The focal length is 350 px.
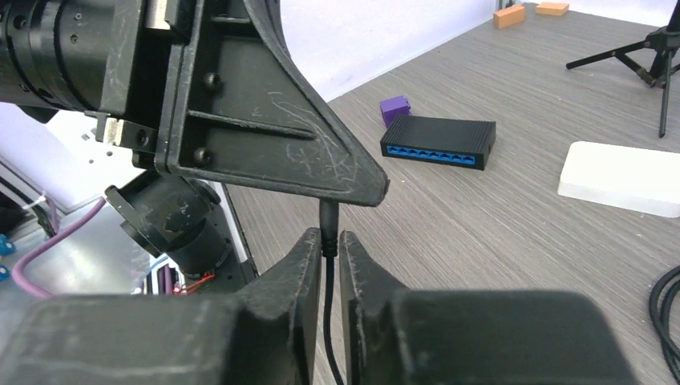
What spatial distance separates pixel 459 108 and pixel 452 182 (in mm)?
159

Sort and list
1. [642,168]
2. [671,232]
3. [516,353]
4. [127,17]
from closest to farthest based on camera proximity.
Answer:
1. [516,353]
2. [127,17]
3. [671,232]
4. [642,168]

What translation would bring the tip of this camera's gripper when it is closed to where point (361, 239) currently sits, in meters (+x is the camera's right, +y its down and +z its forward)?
(0.033, 0.032, 0.260)

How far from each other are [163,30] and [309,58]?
59.0cm

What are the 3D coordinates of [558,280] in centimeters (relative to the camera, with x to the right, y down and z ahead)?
(20.4, 7.7, 31.5)

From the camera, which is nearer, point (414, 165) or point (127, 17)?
point (127, 17)

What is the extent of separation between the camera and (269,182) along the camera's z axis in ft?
0.439

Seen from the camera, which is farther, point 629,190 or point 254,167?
point 629,190

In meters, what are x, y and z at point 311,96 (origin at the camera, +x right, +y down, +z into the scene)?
(-0.009, -0.038, 0.130)

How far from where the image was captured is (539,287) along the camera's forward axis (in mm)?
316

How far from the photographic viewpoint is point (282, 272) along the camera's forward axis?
0.096 m

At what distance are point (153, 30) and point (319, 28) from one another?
0.585 metres

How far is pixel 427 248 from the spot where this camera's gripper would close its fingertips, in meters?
0.252

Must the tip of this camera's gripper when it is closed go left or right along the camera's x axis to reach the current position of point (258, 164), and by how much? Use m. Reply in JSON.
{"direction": "left", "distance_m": 0.027}

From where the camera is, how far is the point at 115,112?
121mm

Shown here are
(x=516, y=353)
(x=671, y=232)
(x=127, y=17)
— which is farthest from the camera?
(x=671, y=232)

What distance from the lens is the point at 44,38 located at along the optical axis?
5.32 inches

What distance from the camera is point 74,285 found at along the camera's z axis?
48.9 centimetres

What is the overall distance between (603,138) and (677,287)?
200 millimetres

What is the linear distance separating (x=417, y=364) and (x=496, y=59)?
0.673 m

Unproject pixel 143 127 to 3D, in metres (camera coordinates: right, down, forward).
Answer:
(-0.069, -0.025, 0.124)

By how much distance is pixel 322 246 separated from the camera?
0.461 ft

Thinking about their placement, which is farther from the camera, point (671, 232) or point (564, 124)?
point (564, 124)

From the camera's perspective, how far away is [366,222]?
1.396 feet

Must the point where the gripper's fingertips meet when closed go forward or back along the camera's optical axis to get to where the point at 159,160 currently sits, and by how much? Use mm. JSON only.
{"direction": "back", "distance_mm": 24}

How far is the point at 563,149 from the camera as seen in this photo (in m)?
0.419

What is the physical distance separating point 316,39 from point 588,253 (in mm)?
559
